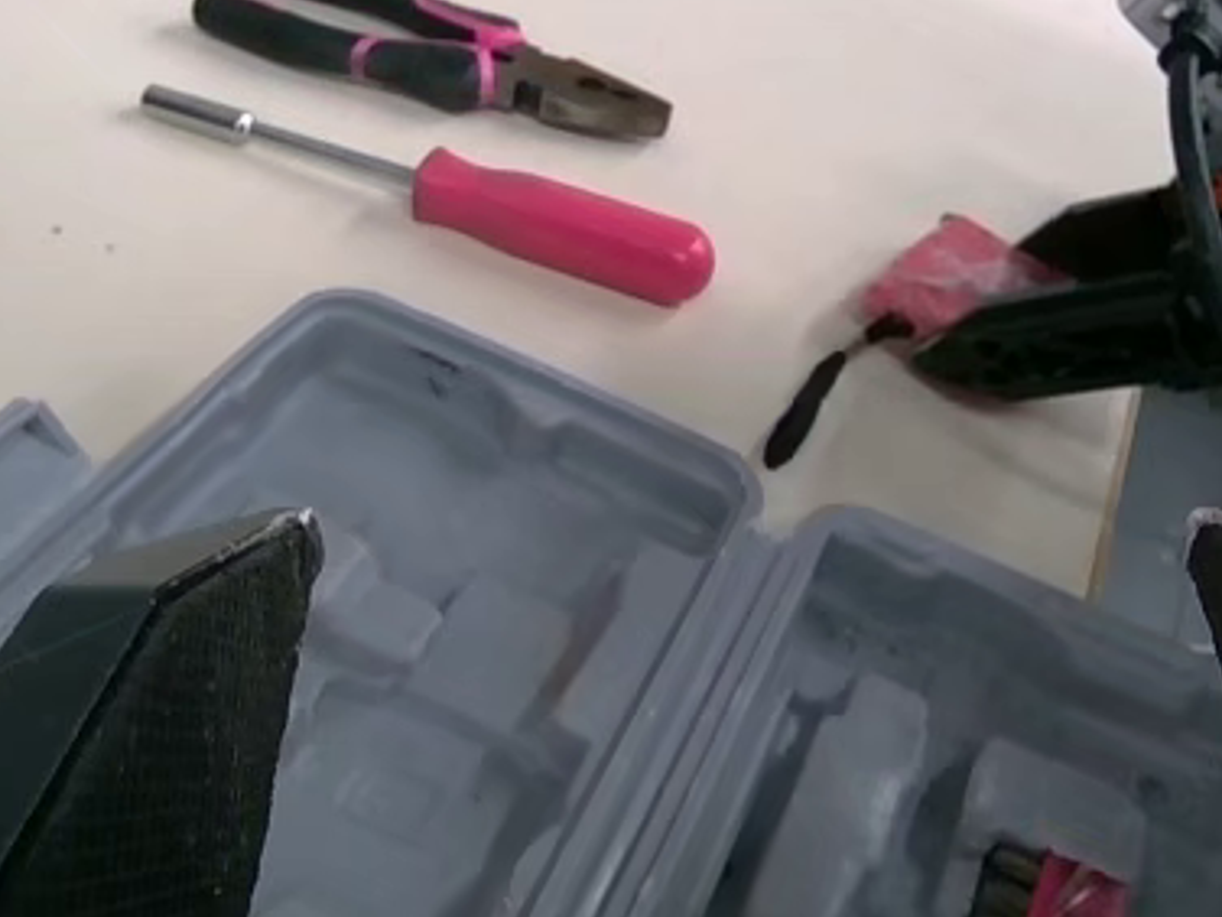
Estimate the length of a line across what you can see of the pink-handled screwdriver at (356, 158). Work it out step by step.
Physical size ≈ 17.7 cm
Endpoints: (149, 89), (710, 276)
Size in pixels = √((710 − 149)² + (276 − 89)²) = 591 px
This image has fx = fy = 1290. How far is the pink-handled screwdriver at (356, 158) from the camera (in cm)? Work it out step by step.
Depth = focal length × physical size ÷ size in pixels = 1290 × 17.7 ÷ 591 = 38.6 cm
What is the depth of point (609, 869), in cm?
21.9
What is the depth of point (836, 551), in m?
0.28
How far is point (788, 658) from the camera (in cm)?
26.6
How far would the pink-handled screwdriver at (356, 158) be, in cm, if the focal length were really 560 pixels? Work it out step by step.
Depth = focal length × physical size ÷ size in pixels = 560 × 17.7 ÷ 591 = 16.8 cm
